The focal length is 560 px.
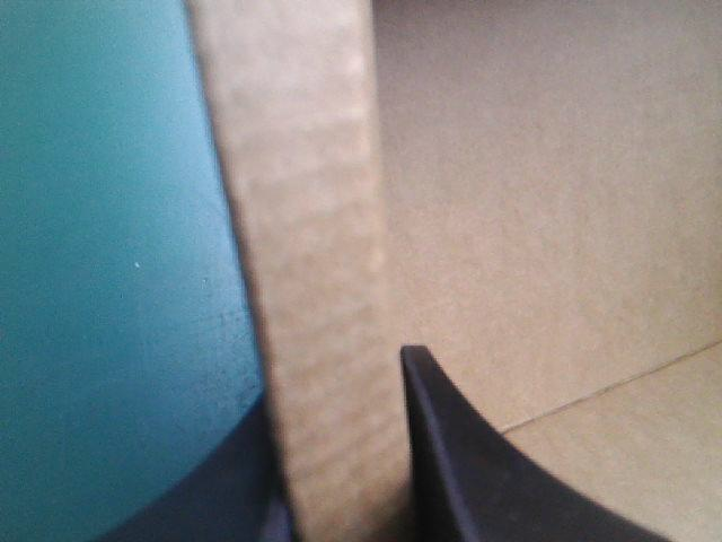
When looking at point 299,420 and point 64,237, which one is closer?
point 299,420

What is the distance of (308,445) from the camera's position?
7.0 cm

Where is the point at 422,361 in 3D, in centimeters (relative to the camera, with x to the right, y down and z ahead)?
(1.3, 2.3, 10.8)

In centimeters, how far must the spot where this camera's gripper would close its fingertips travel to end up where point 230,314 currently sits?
23.6

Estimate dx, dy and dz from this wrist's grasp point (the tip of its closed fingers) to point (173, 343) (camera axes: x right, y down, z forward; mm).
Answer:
(-110, 28, 210)

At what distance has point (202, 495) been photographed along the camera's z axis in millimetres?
68

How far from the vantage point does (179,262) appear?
346mm

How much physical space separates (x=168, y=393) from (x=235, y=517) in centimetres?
28.1

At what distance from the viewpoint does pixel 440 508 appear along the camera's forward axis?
2.79 inches

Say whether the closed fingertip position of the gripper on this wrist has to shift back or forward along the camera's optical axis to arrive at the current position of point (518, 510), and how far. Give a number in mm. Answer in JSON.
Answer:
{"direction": "back", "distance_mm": 57}

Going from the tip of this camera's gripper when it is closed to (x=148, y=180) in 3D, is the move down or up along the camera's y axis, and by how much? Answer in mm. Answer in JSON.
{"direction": "up", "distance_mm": 72}

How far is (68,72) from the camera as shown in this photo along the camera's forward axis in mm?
370

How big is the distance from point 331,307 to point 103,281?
1.005ft

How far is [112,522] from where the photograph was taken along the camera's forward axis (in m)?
0.296

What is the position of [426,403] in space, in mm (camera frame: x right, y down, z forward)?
(11, 26, 90)

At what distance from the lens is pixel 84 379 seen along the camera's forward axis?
1.033ft

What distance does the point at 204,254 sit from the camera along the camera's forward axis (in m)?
0.351

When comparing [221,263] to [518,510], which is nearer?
[518,510]

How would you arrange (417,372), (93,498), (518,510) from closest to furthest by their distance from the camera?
(518,510) < (417,372) < (93,498)

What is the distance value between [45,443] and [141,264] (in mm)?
108

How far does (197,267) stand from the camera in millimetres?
348

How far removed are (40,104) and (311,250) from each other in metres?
0.368

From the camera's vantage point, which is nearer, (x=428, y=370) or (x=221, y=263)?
(x=428, y=370)

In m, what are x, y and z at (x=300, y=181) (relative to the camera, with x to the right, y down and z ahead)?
(-0.006, -0.007, 0.060)

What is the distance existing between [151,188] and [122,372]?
0.378ft

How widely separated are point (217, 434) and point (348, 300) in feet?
0.930

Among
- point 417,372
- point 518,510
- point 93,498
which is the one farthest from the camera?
point 93,498
